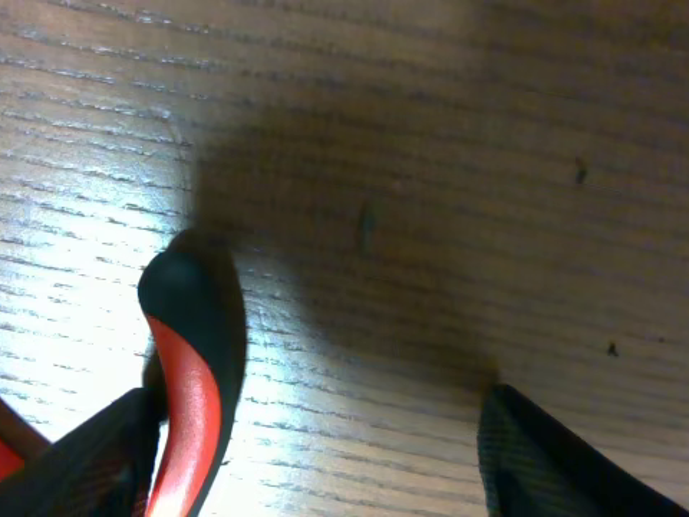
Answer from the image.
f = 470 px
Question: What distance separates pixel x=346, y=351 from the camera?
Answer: 3.7 inches

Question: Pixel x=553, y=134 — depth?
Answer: 3.3 inches

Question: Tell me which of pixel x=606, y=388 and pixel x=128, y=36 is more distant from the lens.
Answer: pixel x=606, y=388

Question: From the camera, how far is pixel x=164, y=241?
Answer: 3.3 inches

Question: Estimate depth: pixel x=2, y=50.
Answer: 2.8 inches

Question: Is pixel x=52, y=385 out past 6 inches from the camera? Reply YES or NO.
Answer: NO

